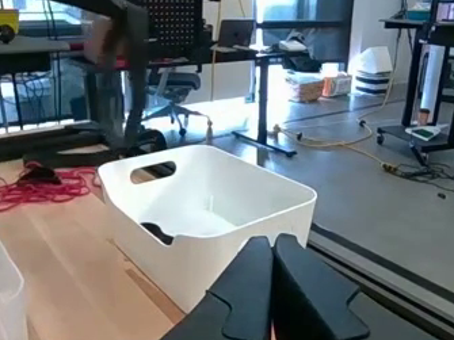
[request] Relative to my fingertips, how far to the side is the white basket seen at (222, 203)? Roughly is fine. Don't use digits.
[reply] One inch to the left
[request] What advance is still needed to bring the fingertips level with the white basket seen at (222, 203)? Roughly is fine. Don't use digits.
[reply] Fifteen inches
